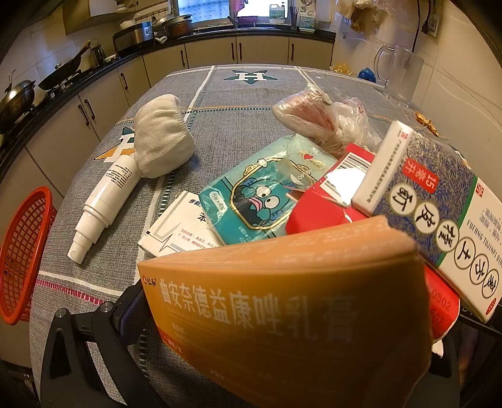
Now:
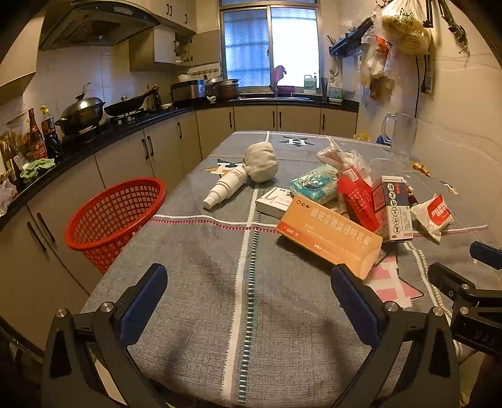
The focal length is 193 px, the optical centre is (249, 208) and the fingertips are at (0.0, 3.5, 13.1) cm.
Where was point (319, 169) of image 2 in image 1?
[276, 152]
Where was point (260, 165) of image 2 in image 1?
[152, 148]
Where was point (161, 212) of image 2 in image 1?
[43, 261]
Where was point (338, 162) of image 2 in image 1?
[323, 128]
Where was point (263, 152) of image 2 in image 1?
[155, 121]
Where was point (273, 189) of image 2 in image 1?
[179, 198]
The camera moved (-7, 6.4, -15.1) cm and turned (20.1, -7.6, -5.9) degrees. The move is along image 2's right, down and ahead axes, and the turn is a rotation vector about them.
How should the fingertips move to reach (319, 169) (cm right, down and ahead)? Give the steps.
In image 1: (276, 152)
Lens distortion: small
Without the rotation = (276, 152) rotated by (-20.1, 7.6, 5.9) degrees = (304, 225)
Shift in y = 225 - 169 = 56 px
Pixels from centre = 225 - 208 = 17 px
Depth = (focal length * move down - pixels from centre * move ahead) / shift = (193 * 6.4 - 17 * (-15.1)) / 56 = (1235.2 - (-256.7)) / 56 = 1491.9 / 56 = 26.6 cm
Right of the camera ~ 10.2 cm
Down from the camera ~ -5.7 cm
Offset = (right, down, depth) - fingertips = (10.2, -5.7, 26.6) - (0.0, 3.5, 13.1) = (10.2, -9.2, 13.5) cm
Is that point where the fingertips would close? no
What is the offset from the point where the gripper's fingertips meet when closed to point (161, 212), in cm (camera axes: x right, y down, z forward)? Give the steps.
In image 1: (43, 261)
Lens distortion: too large to triangulate
Estimated depth ~ 25.0 cm
Right of the camera ~ -12.4 cm
Down from the camera ~ 0.6 cm
Offset = (right, down, depth) - fingertips = (-12.4, 0.6, 25.0) - (0.0, 3.5, 13.1) = (-12.4, -2.9, 11.9) cm
Is that point where the fingertips would close? no
